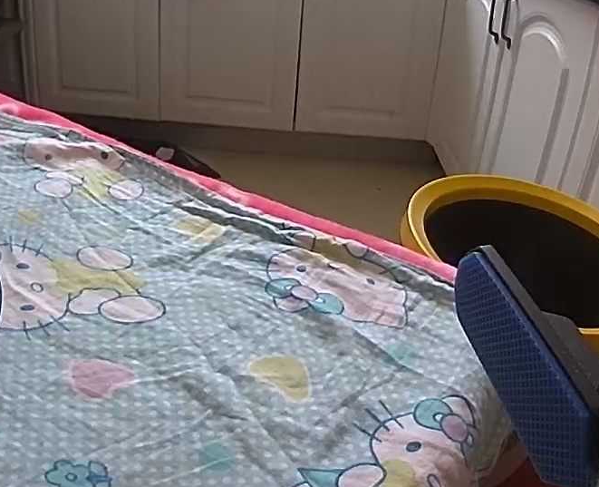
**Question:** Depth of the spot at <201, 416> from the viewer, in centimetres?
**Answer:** ~26.2 centimetres

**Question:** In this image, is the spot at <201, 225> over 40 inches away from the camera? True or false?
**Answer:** false

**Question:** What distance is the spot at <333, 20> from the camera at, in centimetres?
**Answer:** ~146.4 centimetres

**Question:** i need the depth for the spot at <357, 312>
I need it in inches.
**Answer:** ~13.4 inches

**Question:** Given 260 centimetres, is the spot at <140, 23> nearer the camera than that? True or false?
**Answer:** true

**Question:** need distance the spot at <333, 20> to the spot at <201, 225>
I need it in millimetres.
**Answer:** ~1236 millimetres

